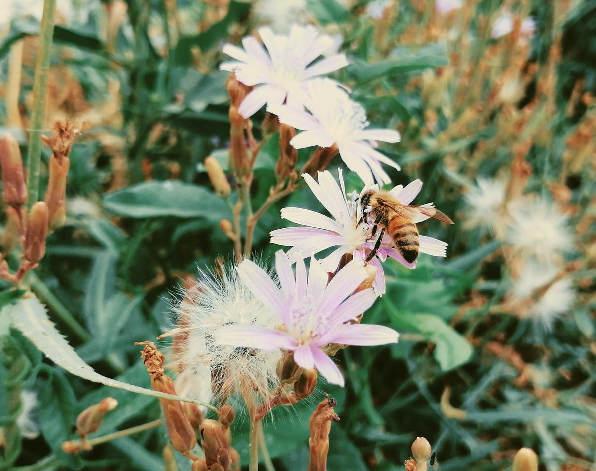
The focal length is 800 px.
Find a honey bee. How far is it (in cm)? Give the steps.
Pixel: (398, 222)
Endpoints: (360, 198), (418, 238)
Size in pixels = sqrt((418 - 360)^2 + (238 - 198)^2) = 70 px
Physical size ≈ 1.3 cm
Distance = focal length * physical size / size in pixels = 800 * 1.3 / 70 = 14.9 cm
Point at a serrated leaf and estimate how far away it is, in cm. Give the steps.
Pixel: (62, 349)
Endpoints: (10, 308), (197, 403)
Size in pixels = sqrt((197 - 10)^2 + (403 - 308)^2) = 210 px
Physical size ≈ 3.4 cm
Distance = focal length * physical size / size in pixels = 800 * 3.4 / 210 = 13.0 cm
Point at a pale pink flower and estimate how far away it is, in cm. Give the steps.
Pixel: (309, 312)
Endpoints: (219, 328), (398, 334)
Size in pixels = sqrt((398 - 219)^2 + (334 - 328)^2) = 179 px
Physical size ≈ 2.7 cm
Distance = focal length * physical size / size in pixels = 800 * 2.7 / 179 = 12.1 cm
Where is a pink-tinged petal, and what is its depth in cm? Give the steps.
Pixel: (253, 337)
Endpoints: (213, 333), (295, 342)
Size in pixels = sqrt((295 - 213)^2 + (342 - 333)^2) = 82 px
Physical size ≈ 1.2 cm
Distance = focal length * physical size / size in pixels = 800 * 1.2 / 82 = 11.7 cm
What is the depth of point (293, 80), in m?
0.158
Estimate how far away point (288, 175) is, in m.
0.153
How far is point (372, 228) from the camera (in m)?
0.143
